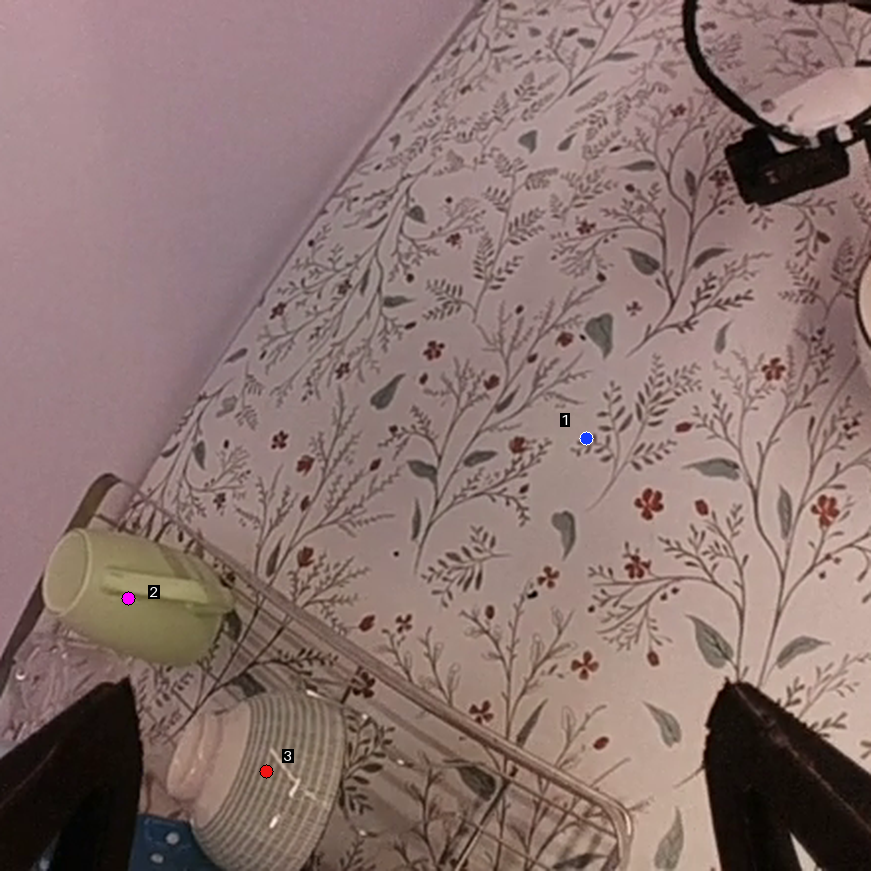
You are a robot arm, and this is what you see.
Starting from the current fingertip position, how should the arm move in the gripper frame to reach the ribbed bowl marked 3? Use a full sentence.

To land the fingertips on the ribbed bowl marked 3, translate the gripper 2.7 inches left, 7.0 inches down and 3.9 inches forward.

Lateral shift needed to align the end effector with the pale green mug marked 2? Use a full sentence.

Compared with the fingertips, the pale green mug marked 2 sits off to the side by 6.9 inches left.

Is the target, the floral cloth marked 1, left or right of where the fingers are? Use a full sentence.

To grasp the floral cloth marked 1, the jaws have to slide right.

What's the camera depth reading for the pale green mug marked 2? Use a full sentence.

The pale green mug marked 2 lies at roughly 14.2 inches from the camera.

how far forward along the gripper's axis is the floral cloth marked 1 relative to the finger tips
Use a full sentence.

Measured along the approach axis, the fingertips are short of the floral cloth marked 1 by 10.8 inches.

